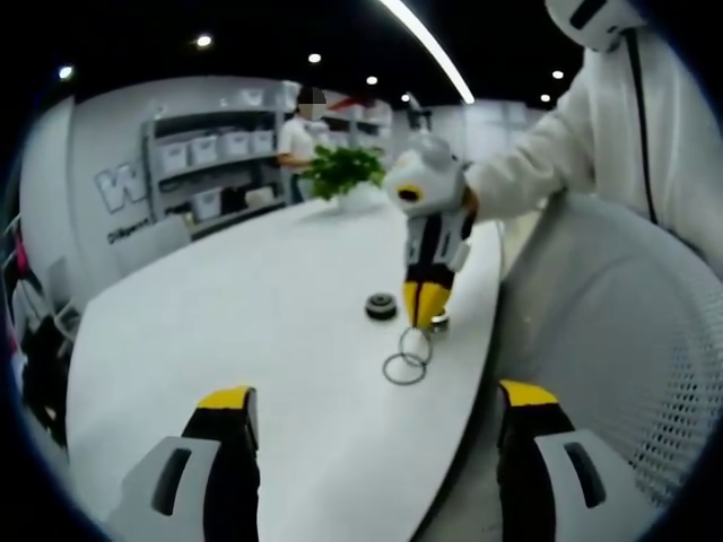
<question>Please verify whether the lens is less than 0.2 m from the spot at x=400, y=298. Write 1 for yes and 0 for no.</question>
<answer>0</answer>
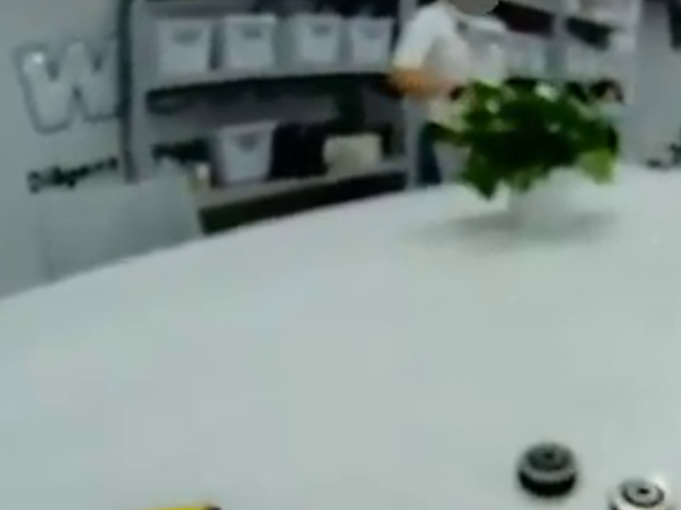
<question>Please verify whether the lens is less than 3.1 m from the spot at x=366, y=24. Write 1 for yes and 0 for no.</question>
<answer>1</answer>
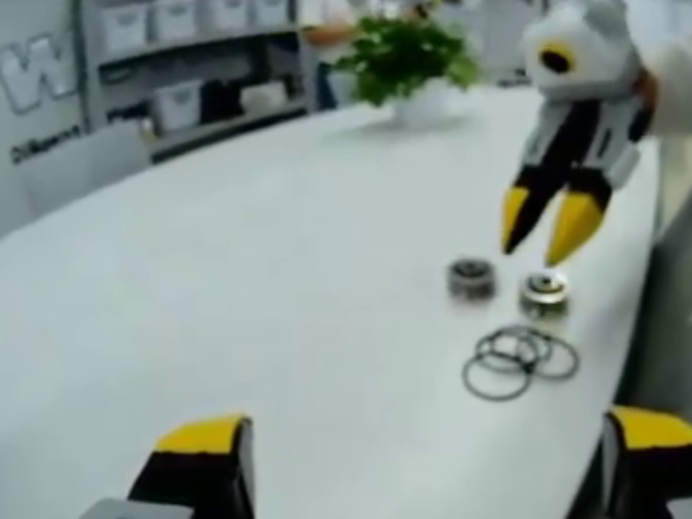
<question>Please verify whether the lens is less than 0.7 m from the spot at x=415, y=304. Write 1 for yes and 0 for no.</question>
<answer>1</answer>
